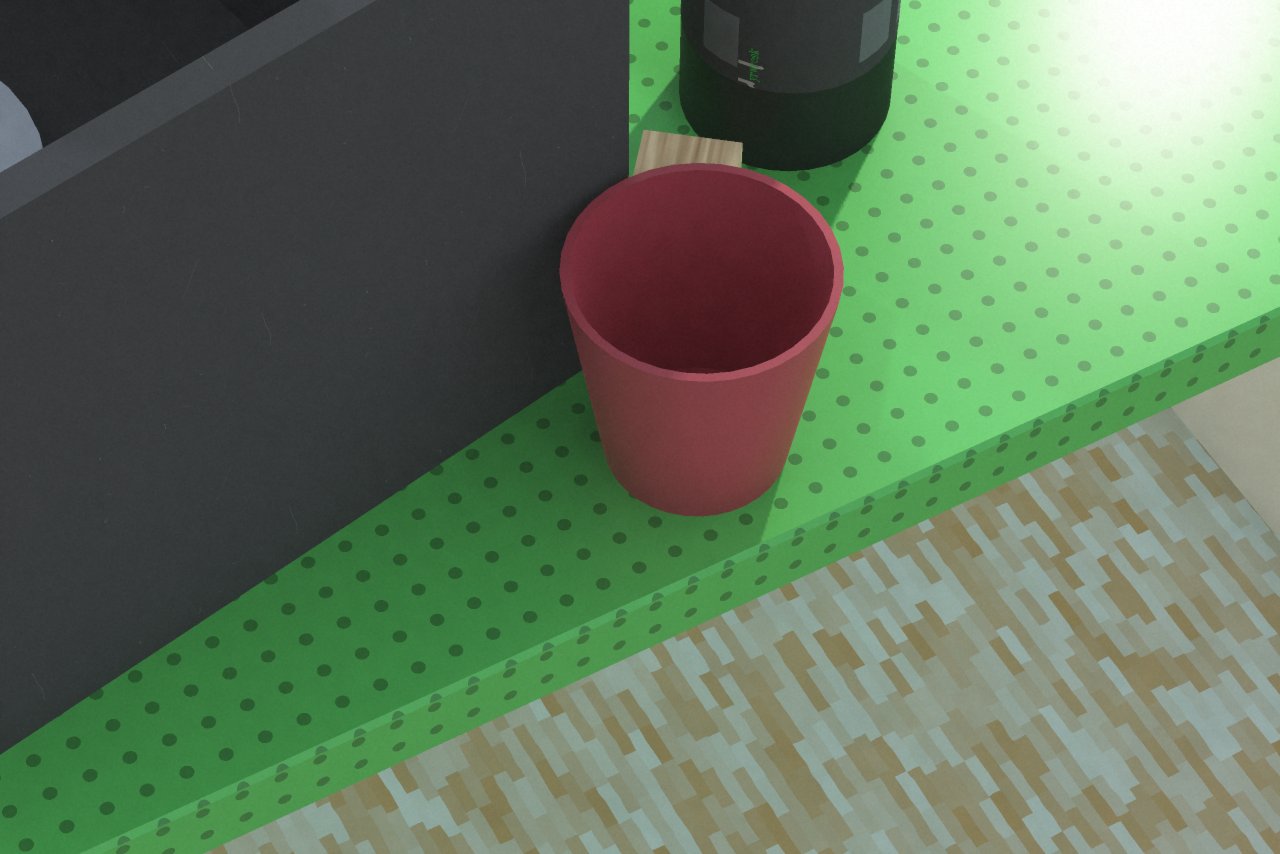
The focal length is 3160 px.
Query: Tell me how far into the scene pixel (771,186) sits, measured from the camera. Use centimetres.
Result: ~98.9cm.
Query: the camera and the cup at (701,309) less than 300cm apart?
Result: Yes.
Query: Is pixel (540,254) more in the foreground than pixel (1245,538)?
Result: Yes.
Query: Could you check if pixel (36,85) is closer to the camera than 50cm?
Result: No.
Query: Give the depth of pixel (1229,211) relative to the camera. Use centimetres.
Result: ~110.0cm.
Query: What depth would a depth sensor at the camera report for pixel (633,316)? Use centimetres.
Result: ~102.6cm.
